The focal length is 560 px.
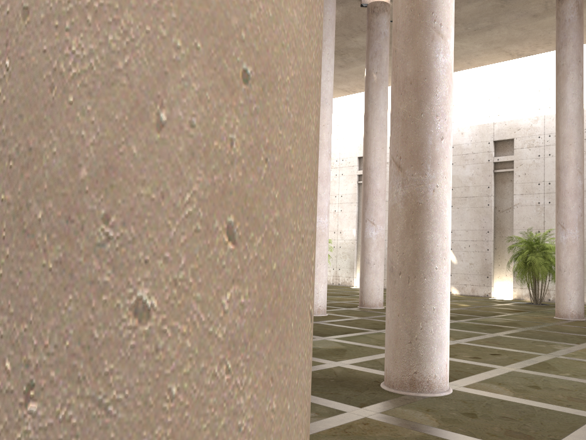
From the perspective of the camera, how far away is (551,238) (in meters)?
22.3

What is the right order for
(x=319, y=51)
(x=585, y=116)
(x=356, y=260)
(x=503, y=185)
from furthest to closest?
1. (x=356, y=260)
2. (x=503, y=185)
3. (x=585, y=116)
4. (x=319, y=51)

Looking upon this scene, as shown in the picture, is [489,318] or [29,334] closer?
[29,334]

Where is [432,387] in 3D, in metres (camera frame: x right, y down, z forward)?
(1.67, 2.00, 6.66)

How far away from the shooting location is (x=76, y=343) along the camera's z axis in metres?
0.79

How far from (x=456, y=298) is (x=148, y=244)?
2532cm

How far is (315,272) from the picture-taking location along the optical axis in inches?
603

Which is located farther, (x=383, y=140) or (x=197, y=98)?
(x=383, y=140)

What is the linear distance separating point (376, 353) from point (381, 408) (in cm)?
355

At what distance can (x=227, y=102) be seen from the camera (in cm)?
89

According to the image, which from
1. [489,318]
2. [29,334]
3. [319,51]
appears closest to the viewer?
[29,334]

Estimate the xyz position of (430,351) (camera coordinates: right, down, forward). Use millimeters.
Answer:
(1649, 1577, 6676)

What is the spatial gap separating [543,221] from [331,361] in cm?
1889

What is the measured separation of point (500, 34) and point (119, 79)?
23.5 meters

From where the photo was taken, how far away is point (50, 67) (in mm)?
817

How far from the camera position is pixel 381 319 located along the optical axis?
1491 cm

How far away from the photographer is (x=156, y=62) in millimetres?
840

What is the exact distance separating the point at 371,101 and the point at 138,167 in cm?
1839

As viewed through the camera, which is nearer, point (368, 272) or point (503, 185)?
point (368, 272)

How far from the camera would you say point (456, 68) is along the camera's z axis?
84.1ft

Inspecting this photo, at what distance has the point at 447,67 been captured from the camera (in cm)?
699

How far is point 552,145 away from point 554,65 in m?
3.57

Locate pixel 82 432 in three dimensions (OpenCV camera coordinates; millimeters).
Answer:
(-295, 297, 788)
